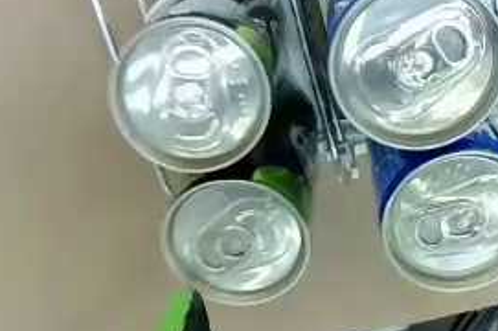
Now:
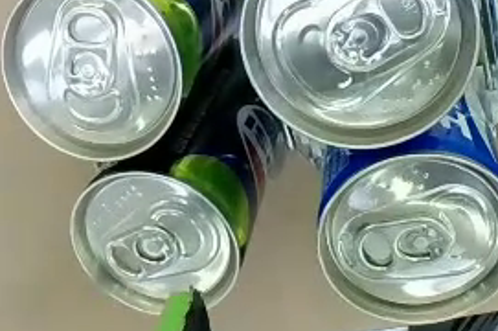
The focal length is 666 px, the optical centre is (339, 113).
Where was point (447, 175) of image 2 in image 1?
[482, 168]
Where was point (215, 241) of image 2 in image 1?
[288, 235]
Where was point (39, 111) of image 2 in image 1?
[142, 133]
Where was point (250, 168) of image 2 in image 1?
[306, 175]
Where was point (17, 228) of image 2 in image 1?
[58, 251]
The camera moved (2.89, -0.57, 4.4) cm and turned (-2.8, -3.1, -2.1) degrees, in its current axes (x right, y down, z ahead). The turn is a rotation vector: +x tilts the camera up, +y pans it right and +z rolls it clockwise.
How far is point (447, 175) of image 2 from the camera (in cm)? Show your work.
In image 1: (482, 168)
Lens distortion: small
Without the rotation = (482, 168) rotated by (2.8, 3.1, 2.1) degrees = (518, 142)
Shift in x = 518 - 447 = 71 px
Pixels from centre = 518 - 339 = 179 px
Depth = (focal length * move right - pixels from centre * move ahead) / shift = (666 * 2.89 - 179 * 4.4) / 71 = (1924.74 - 787.6) / 71 = 1137.14 / 71 = 16.0 cm
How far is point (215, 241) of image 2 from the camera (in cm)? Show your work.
In image 1: (288, 235)
Lens distortion: small
Without the rotation = (288, 235) rotated by (2.8, 3.1, 2.1) degrees = (321, 200)
Shift in x = 321 - 215 = 106 px
Pixels from centre = 321 - 339 = -18 px
Depth = (focal length * move right - pixels from centre * move ahead) / shift = (666 * 2.89 - (-18) * 4.4) / 106 = (1924.74 - (-79.2)) / 106 = 2003.94 / 106 = 18.9 cm
